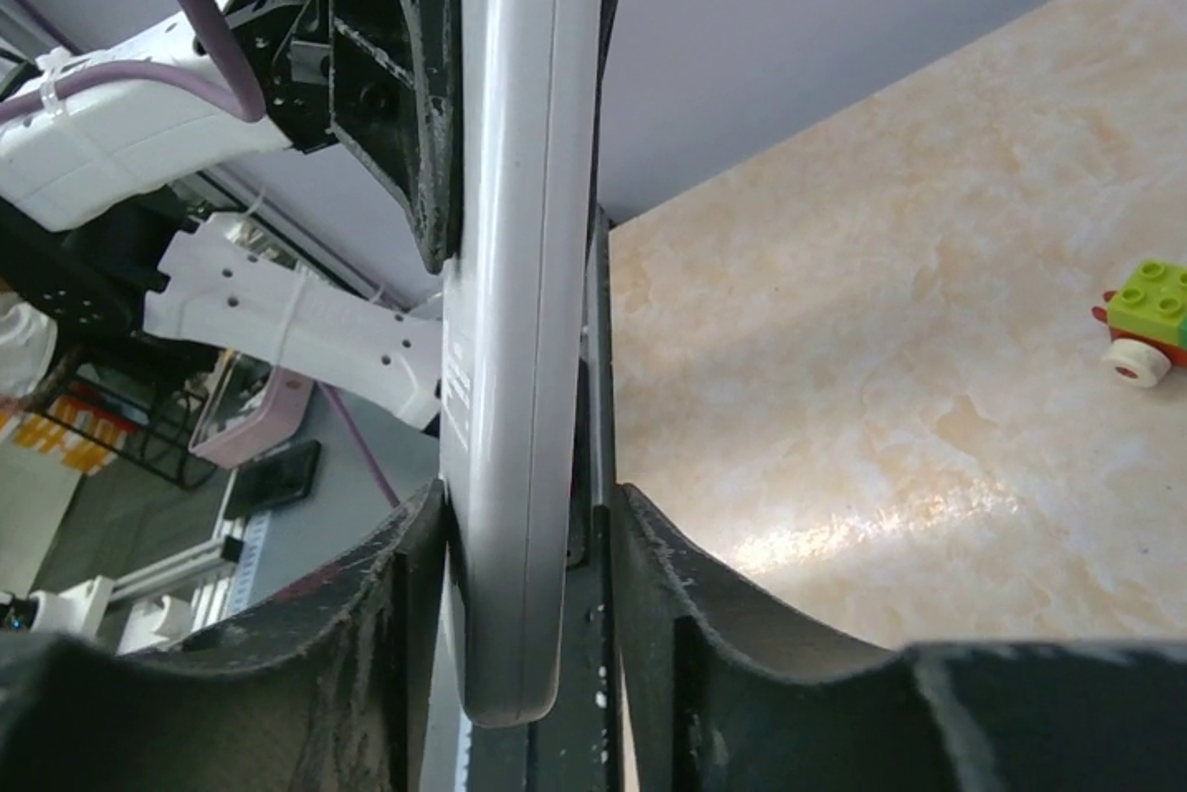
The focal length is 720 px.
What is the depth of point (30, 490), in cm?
363.2
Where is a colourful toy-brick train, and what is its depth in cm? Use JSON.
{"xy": [1172, 316], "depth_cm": 33.9}
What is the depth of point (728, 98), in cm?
65.7
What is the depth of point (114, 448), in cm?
321.0
